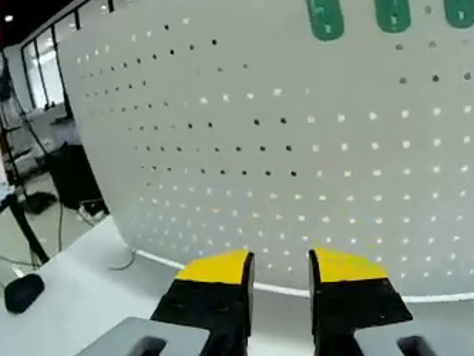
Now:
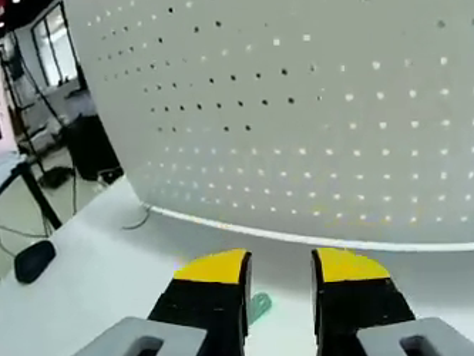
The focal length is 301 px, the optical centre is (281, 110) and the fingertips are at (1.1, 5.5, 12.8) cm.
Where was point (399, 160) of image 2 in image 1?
[364, 227]
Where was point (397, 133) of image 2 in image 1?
[363, 206]
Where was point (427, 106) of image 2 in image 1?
[391, 183]
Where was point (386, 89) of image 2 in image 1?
[354, 166]
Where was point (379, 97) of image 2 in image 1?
[347, 175]
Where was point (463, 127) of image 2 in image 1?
[424, 200]
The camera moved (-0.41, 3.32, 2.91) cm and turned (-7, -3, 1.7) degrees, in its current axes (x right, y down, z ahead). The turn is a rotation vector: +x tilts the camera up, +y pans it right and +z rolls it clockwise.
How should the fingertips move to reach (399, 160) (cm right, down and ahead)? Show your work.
Same point in image 1: (364, 227)
Lens distortion: too large to triangulate
Depth ~ 24.1 cm
Right of the camera ~ 10.0 cm
Down from the camera ~ 4.3 cm
From the fingertips = (right, down, depth) - fingertips = (10.0, 4.3, 24.1) - (1.1, 5.5, 12.8) = (8.9, -1.2, 11.3) cm
Would closing now pinch that exact spot? no
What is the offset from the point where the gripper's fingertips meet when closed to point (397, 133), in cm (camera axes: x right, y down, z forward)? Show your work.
Same point in image 1: (363, 206)
Lens distortion: too large to triangulate
Depth ~ 23.1 cm
Right of the camera ~ 9.4 cm
Down from the camera ~ 1.9 cm
From the fingertips = (right, down, depth) - fingertips = (9.4, 1.9, 23.1) - (1.1, 5.5, 12.8) = (8.3, -3.6, 10.3) cm
Would closing now pinch that exact spot? no
